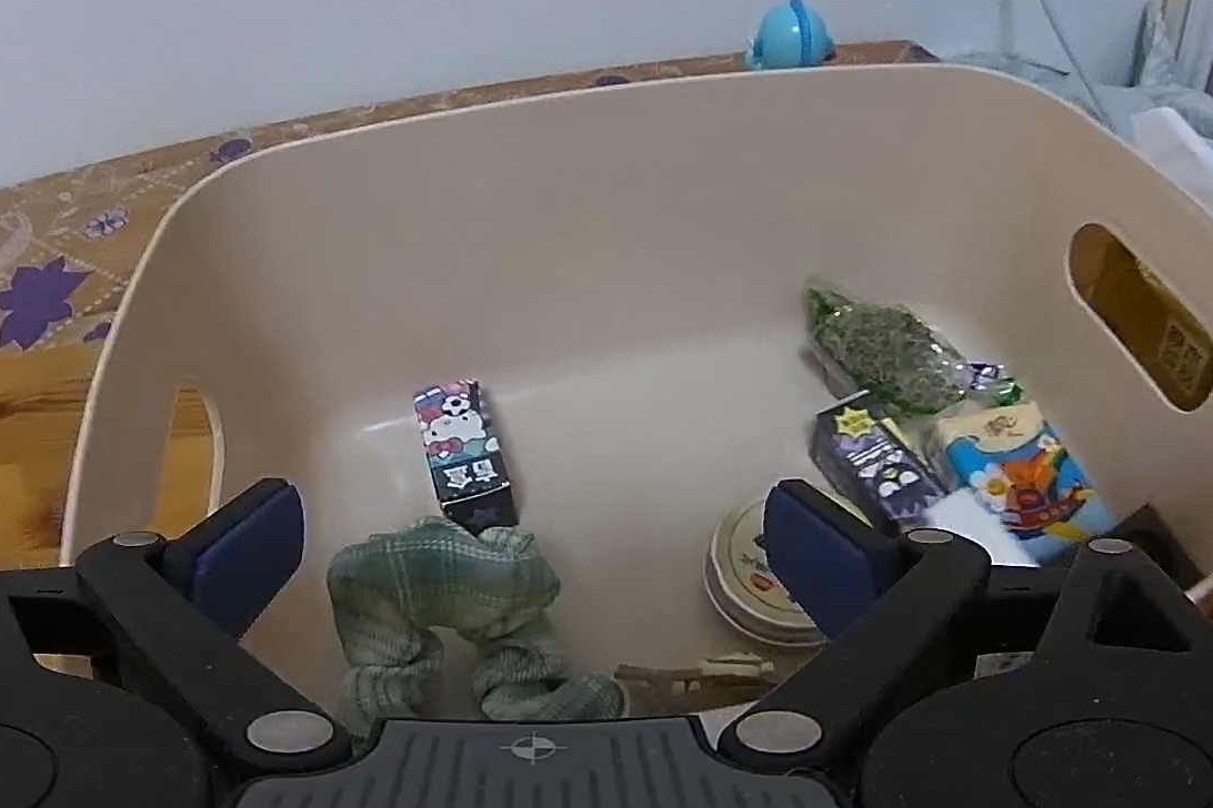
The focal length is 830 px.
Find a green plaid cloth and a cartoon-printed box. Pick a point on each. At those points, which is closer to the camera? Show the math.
Green plaid cloth: pixel (439, 594), depth ≈ 20.2 cm
Cartoon-printed box: pixel (463, 455), depth ≈ 26.5 cm
Comparison: 20.2 < 26.5
Answer: green plaid cloth
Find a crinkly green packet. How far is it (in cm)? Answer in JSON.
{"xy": [878, 339], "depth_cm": 28.4}
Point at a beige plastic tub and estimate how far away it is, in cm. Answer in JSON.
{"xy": [650, 189], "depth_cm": 27.4}
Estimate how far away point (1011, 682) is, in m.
0.060
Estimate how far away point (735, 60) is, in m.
0.562
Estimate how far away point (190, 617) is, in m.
0.078
